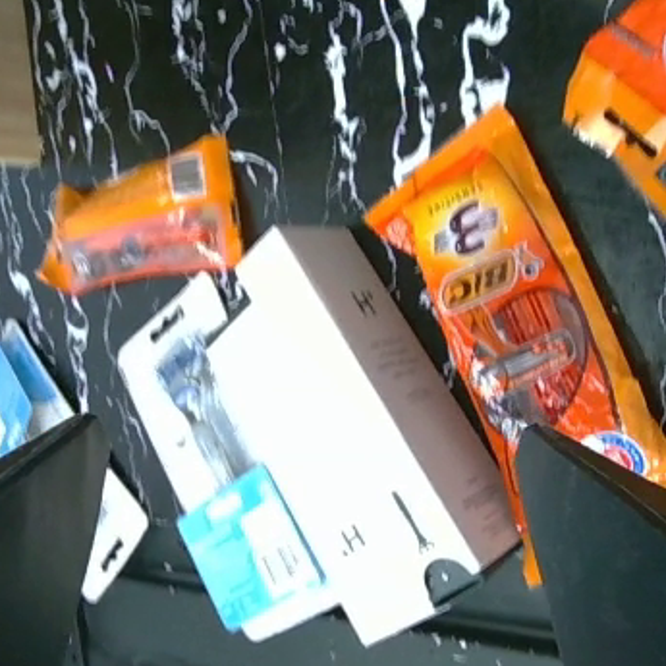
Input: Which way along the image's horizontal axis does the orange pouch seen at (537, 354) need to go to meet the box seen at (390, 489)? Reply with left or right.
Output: left
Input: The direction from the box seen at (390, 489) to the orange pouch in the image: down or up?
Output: up
